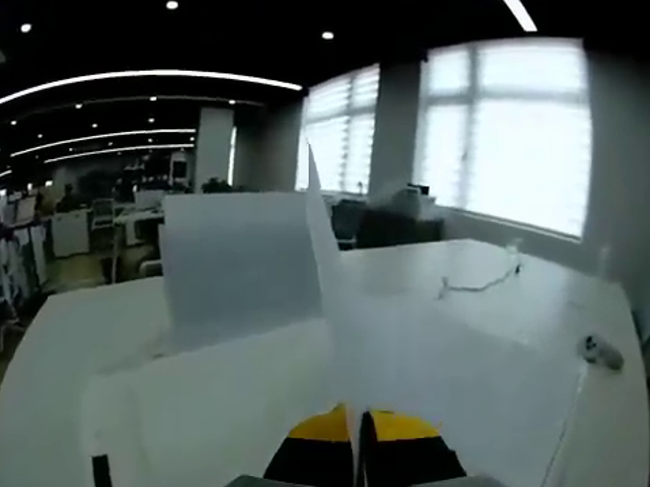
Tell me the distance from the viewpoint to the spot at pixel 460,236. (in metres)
2.420 metres
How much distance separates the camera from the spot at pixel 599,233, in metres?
1.404 metres
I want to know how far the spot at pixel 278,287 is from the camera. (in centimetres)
31.0 centimetres
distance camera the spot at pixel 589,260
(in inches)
58.1 inches
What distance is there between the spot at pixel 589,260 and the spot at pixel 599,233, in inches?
9.1 inches
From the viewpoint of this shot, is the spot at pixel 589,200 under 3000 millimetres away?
Yes
